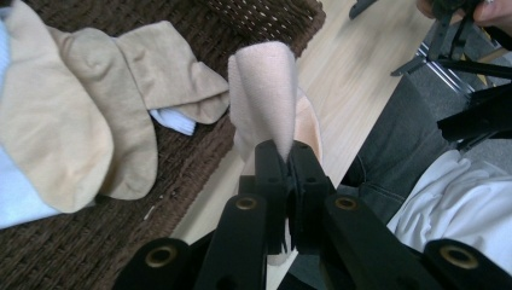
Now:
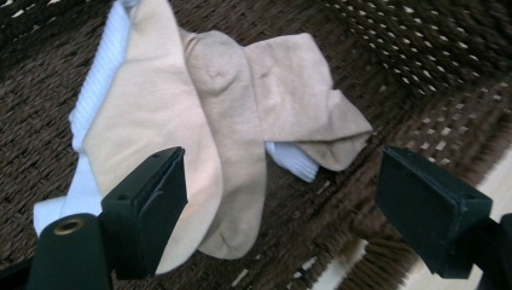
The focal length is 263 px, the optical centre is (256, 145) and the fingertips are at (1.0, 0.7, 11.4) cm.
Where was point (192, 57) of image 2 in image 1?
[71, 52]
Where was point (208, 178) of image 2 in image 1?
[102, 143]
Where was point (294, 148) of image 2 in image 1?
[173, 111]
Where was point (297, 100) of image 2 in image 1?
[167, 75]
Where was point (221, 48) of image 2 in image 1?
[94, 42]
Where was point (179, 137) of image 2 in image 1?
[72, 116]
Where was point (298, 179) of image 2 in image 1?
[182, 134]
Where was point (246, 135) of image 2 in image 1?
[132, 107]
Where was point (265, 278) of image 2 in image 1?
[166, 212]
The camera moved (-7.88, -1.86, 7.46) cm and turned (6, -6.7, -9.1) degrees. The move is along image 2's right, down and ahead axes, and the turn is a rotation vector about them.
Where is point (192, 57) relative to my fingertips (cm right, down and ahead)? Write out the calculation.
In image 1: (71, 52)
Lens distortion: small
Corrected for the turn = (71, 52) rotated by (-6, 6.7, 9.1) degrees = (132, 64)
Shift in x = 132 − 192 = -60 px
Pixels from centre = 132 − 256 = -124 px
Depth = (focal length × move right − pixels from centre × move ahead) / shift = (263 × (-7.88) − (-124) × 7.46) / (-60) = (-2072.44 − (-925.04)) / (-60) = -1147.4 / (-60) = 19.1 cm
Right of the camera = (x − centre x) × depth / focal length = (192 − 256) × 19.1 / 263 = -4.6 cm
Down from the camera = (y − centre y) × depth / focal length = (57 − 145) × 19.1 / 263 = -6.4 cm
From the fingertips = (right, down, depth) − fingertips = (-4.6, -6.4, 19.1) − (1.0, 0.7, 11.4) = (-5.6, -7.1, 7.7) cm
Between the fingers? no
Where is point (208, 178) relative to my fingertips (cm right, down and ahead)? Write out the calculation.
In image 1: (102, 143)
Lens distortion: small
Corrected for the turn = (102, 143) rotated by (-6, 6.7, 9.1) degrees = (141, 149)
Shift in x = 141 − 208 = -67 px
Pixels from centre = 141 − 256 = -115 px
Depth = (focal length × move right − pixels from centre × move ahead) / shift = (263 × (-7.88) − (-115) × 7.46) / (-67) = (-2072.44 − (-857.9)) / (-67) = -1214.54 / (-67) = 18.1 cm
Right of the camera = (x − centre x) × depth / focal length = (208 − 256) × 18.1 / 263 = -3.3 cm
Down from the camera = (y − centre y) × depth / focal length = (178 − 145) × 18.1 / 263 = 2.3 cm
From the fingertips = (right, down, depth) − fingertips = (-3.3, 2.3, 18.1) − (1.0, 0.7, 11.4) = (-4.3, 1.6, 6.7) cm
Between the fingers? no
